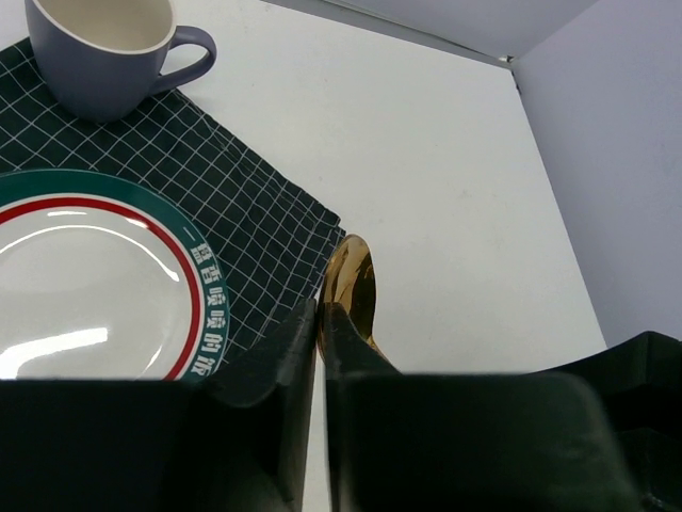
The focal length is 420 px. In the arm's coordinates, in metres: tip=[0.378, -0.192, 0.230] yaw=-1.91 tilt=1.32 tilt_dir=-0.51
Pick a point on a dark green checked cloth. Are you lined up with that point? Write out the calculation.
Dark green checked cloth: at (273, 237)
Where the gripper would land if it went straight down: (321, 309)
Gap right in the picture ≈ 0.067 m, ignoring height (the point only appears left of the landing spot because of the viewpoint)
Gap up in the picture ≈ 0.125 m
Picture right, in the arm's axes = (cos(yaw), sin(yaw)) = (cos(-1.91), sin(-1.91)) = (-0.333, -0.943)
Picture up, in the arm's axes = (-sin(yaw), cos(yaw)) = (0.943, -0.333)
Move = gap right * picture right + gap up * picture up = 0.067 * (-0.333, -0.943) + 0.125 * (0.943, -0.333) = (0.096, -0.105) m
Goal = tip + move = (0.378, -0.192) + (0.096, -0.105) = (0.474, -0.297) m
Distance to move = sqrt(0.096^2 + (-0.105)^2) = 0.142 m
Lined up (within 0.02 m)? 0.142 >= 0.02, so no
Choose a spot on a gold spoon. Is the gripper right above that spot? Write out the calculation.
Gold spoon: at (348, 285)
Where the gripper would land if it went straight down: (321, 309)
Gap right in the picture ≈ 0.009 m
Gap up in the picture ≈ 0.010 m
Picture right, in the arm's axes = (cos(yaw), sin(yaw)) = (cos(-1.91), sin(-1.91)) = (-0.333, -0.943)
Picture up, in the arm's axes = (-sin(yaw), cos(yaw)) = (0.943, -0.333)
Move = gap right * picture right + gap up * picture up = 0.009 * (-0.333, -0.943) + 0.010 * (0.943, -0.333) = (0.006, -0.012) m
Goal = tip + move = (0.378, -0.192) + (0.006, -0.012) = (0.384, -0.204) m
Distance to move = sqrt(0.006^2 + (-0.012)^2) = 0.013 m
Lined up (within 0.02 m)? 0.013 < 0.02, so yes
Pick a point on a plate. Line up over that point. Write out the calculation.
Plate: at (114, 290)
Where the gripper would land if it went straight down: (321, 309)
Gap right in the picture ≈ -0.051 m
Gap up in the picture ≈ 0.051 m
Picture right, in the arm's axes = (cos(yaw), sin(yaw)) = (cos(-1.91), sin(-1.91)) = (-0.333, -0.943)
Picture up, in the arm's axes = (-sin(yaw), cos(yaw)) = (0.943, -0.333)
Move = gap right * picture right + gap up * picture up = -0.051 * (-0.333, -0.943) + 0.051 * (0.943, -0.333) = (0.065, 0.031) m
Goal = tip + move = (0.378, -0.192) + (0.065, 0.031) = (0.443, -0.161) m
Distance to move = sqrt(0.065^2 + 0.031^2) = 0.072 m
Already lined up (within 0.02 m)? 0.072 >= 0.02, so no
